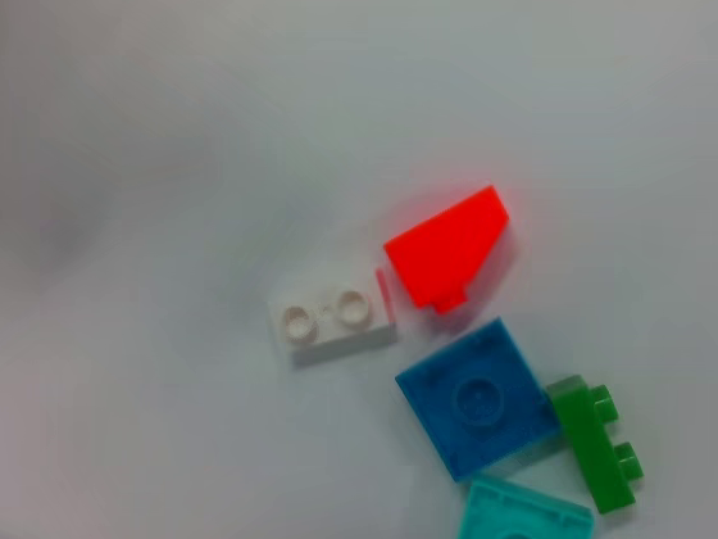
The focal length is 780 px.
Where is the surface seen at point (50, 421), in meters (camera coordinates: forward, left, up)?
(0.232, 0.091, -0.045)

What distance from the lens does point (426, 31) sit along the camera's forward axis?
0.674ft

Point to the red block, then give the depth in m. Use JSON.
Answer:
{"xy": [453, 245], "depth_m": 0.194}

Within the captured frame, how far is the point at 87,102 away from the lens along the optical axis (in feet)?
0.74

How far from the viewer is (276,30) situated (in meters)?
0.21

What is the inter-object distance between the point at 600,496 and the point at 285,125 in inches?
4.94

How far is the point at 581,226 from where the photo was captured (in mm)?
201

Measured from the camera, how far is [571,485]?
205 mm

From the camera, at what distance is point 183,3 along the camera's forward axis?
0.22 meters

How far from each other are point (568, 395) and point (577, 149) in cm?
6.2

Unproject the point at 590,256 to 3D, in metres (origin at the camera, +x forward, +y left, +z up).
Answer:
(0.201, -0.059, 0.003)

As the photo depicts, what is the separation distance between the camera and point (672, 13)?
0.637 feet

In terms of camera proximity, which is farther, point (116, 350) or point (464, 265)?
point (116, 350)

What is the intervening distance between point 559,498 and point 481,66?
11.5 centimetres

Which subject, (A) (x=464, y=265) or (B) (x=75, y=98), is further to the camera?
(B) (x=75, y=98)

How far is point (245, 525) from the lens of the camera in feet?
0.73

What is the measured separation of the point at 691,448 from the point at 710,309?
36 millimetres
